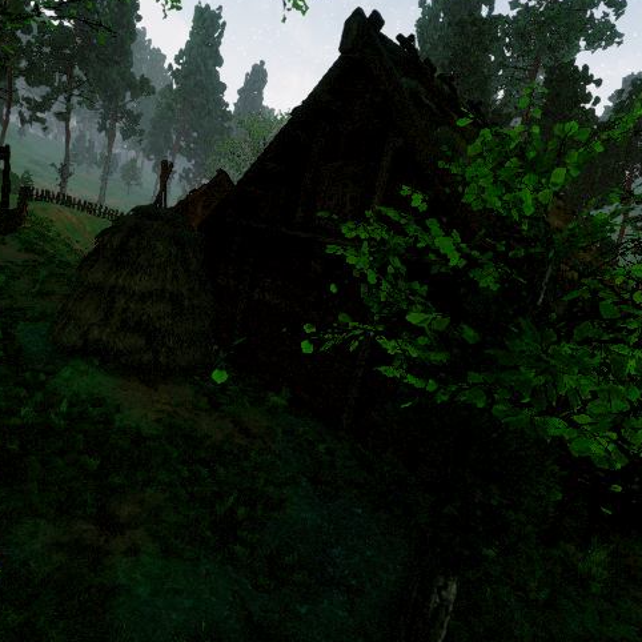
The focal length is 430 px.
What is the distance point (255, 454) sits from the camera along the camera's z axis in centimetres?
681

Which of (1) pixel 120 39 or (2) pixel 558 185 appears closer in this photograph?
(2) pixel 558 185

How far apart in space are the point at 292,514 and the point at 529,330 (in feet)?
14.0

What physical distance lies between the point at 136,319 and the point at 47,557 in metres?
4.40

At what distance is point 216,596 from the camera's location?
4250 mm

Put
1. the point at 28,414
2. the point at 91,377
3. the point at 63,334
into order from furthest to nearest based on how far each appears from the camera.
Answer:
the point at 63,334 → the point at 91,377 → the point at 28,414

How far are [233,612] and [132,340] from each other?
502 cm

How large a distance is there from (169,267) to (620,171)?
67329mm

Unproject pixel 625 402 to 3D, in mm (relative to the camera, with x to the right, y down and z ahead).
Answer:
(1477, 406, 2262)

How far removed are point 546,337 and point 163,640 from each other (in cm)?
389

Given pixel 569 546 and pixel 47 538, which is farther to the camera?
pixel 569 546

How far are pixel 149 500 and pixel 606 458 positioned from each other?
516 centimetres

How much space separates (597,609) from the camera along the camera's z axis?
221 inches

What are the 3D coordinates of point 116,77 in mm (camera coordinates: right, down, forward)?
(-36357, -42759, 71948)

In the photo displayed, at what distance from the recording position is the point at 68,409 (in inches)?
250

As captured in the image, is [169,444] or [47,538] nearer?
[47,538]

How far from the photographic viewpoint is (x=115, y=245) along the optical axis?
7825mm

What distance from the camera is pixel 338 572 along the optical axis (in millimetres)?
5170

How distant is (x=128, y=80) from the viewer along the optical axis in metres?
72.8

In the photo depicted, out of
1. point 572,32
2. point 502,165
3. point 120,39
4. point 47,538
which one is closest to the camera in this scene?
point 47,538

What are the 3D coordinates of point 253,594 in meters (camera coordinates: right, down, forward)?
(-0.74, 2.91, 4.45)

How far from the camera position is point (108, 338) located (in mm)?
7465

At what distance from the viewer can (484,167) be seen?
270 cm
